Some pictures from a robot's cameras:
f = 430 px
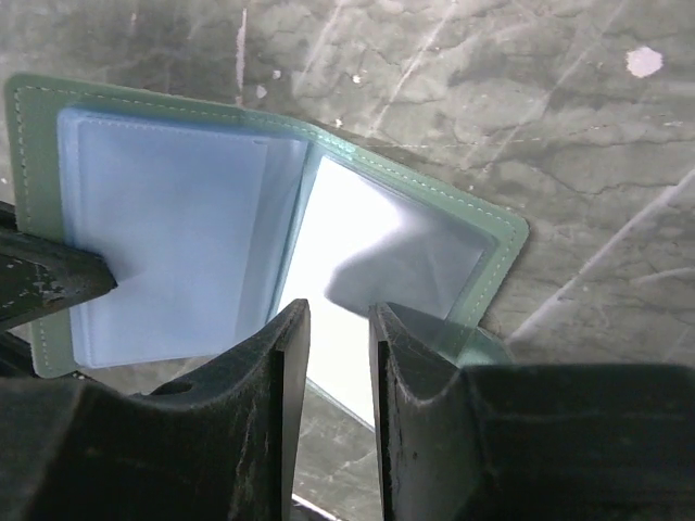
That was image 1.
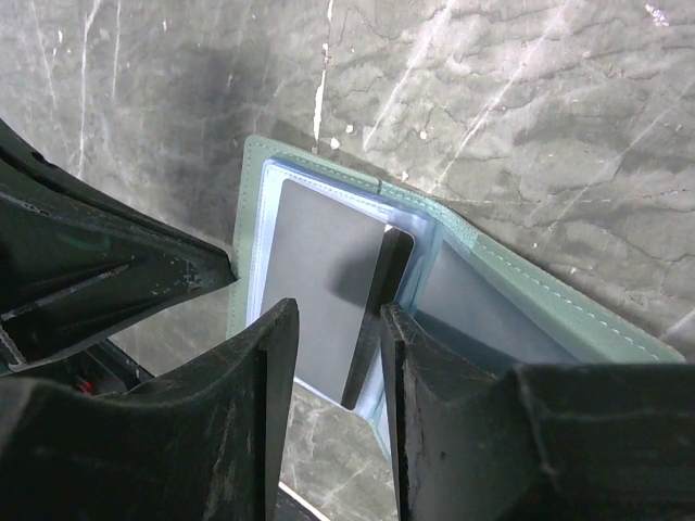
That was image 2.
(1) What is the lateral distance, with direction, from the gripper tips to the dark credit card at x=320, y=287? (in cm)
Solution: Left: 1.0cm.
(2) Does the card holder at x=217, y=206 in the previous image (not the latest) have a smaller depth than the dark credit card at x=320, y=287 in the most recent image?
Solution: Yes.
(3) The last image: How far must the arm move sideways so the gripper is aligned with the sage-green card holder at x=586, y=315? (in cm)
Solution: Right: 6.9cm.
